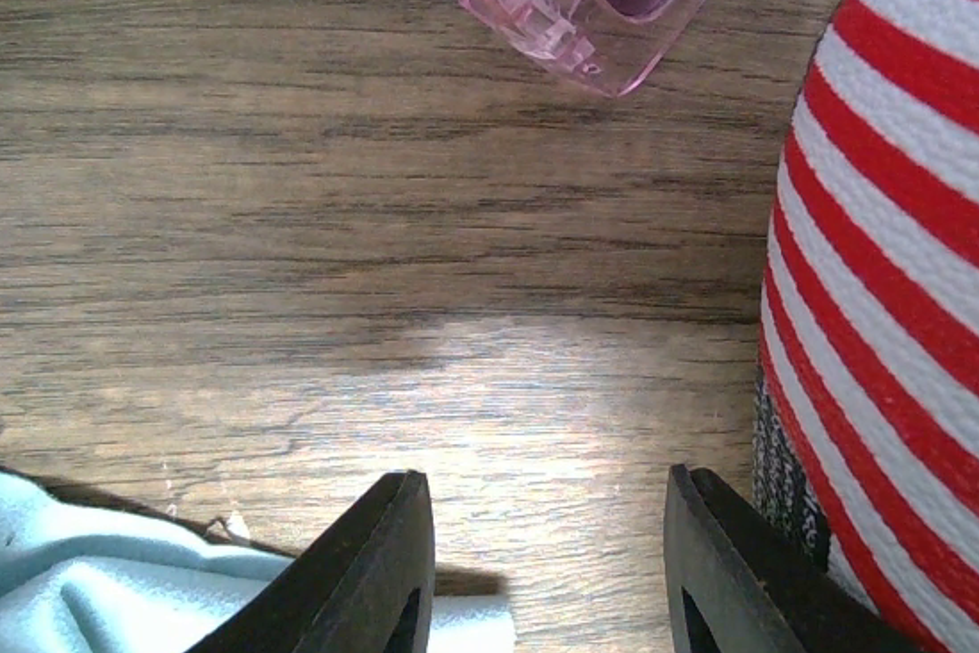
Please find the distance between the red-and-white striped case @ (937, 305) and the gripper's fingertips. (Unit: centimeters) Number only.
6.0
